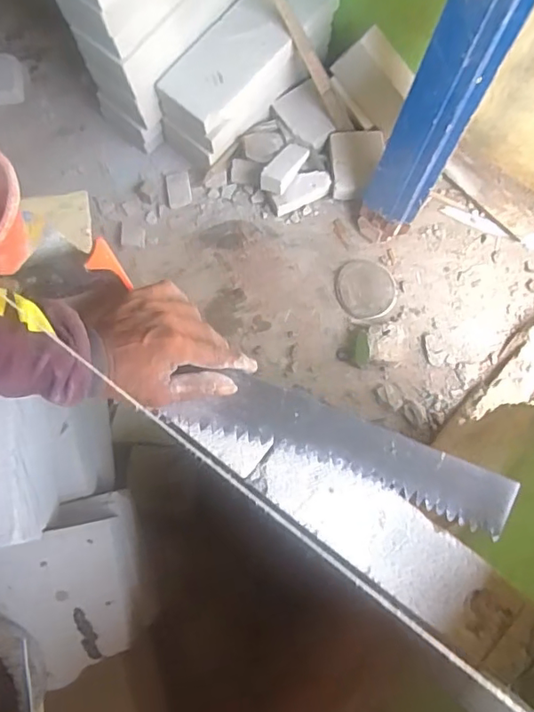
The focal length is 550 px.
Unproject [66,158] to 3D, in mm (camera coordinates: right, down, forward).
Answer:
(-711, -695, 2041)

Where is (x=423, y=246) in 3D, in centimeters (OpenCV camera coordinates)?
(54.9, -37.7, 193.3)

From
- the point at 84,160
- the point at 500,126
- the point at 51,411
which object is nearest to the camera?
the point at 51,411

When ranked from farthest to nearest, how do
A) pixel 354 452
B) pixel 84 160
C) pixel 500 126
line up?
pixel 84 160 > pixel 500 126 > pixel 354 452

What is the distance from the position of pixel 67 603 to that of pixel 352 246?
1525 mm

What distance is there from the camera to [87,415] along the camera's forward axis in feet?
2.937

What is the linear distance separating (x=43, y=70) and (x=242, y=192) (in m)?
0.875

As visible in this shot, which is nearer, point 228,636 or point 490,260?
point 228,636

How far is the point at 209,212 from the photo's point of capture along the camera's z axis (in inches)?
78.35

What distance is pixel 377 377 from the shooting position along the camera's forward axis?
5.937ft

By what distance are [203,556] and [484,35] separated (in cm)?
150.3

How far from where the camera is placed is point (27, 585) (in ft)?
2.386

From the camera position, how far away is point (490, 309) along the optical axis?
1.876 m

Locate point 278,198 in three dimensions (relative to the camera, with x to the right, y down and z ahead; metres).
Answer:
(0.043, -0.534, 1.929)

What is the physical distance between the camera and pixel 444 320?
1.876 meters

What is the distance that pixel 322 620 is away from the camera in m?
1.285

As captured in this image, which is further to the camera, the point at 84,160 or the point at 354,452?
the point at 84,160

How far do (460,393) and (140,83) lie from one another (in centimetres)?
136.8

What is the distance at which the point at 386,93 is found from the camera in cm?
183.1

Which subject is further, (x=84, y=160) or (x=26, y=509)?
(x=84, y=160)

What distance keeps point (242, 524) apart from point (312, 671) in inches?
16.54

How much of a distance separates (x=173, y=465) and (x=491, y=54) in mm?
1377

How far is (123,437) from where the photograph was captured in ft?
5.734
